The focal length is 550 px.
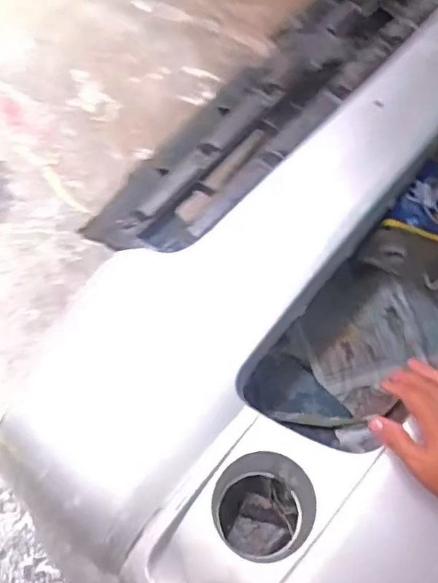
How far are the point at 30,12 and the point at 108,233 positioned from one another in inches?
69.32

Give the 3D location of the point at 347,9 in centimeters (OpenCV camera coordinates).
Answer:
(21.8, -47.7, 97.8)

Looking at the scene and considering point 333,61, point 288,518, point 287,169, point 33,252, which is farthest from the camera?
point 33,252

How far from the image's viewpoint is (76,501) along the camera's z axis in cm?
66.0

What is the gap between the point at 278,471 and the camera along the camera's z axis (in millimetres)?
629

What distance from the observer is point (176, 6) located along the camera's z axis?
6.961ft

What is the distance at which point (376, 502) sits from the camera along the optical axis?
0.559 m

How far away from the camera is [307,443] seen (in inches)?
23.81

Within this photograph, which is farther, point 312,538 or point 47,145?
point 47,145

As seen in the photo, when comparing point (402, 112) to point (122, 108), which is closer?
point (402, 112)

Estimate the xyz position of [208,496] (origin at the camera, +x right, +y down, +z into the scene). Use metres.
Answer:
(-0.012, 0.232, 0.611)

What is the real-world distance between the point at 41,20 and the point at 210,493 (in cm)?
210.1

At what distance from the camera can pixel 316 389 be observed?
76.6cm

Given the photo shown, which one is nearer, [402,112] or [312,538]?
[312,538]

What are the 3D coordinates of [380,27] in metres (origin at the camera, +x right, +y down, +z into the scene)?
(0.266, -0.435, 0.950)

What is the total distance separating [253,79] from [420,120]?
0.926 feet

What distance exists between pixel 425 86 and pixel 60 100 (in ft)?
4.436

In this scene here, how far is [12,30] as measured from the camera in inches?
84.55

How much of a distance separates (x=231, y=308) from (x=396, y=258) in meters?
0.255

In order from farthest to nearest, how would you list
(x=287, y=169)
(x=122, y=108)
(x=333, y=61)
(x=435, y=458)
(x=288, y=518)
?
(x=122, y=108), (x=333, y=61), (x=287, y=169), (x=288, y=518), (x=435, y=458)

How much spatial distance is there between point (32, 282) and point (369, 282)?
1.103m

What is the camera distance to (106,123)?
185.4 centimetres

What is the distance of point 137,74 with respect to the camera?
2.071 meters
